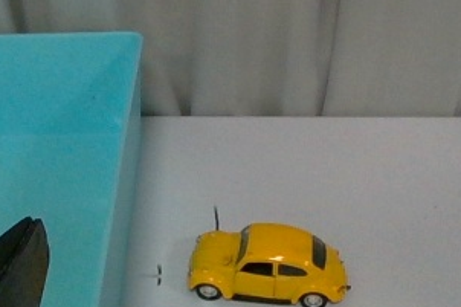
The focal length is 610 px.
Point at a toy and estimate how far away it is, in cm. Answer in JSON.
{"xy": [270, 261], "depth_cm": 38.9}
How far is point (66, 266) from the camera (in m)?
0.426
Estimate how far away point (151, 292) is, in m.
0.413
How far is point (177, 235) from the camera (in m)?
0.458
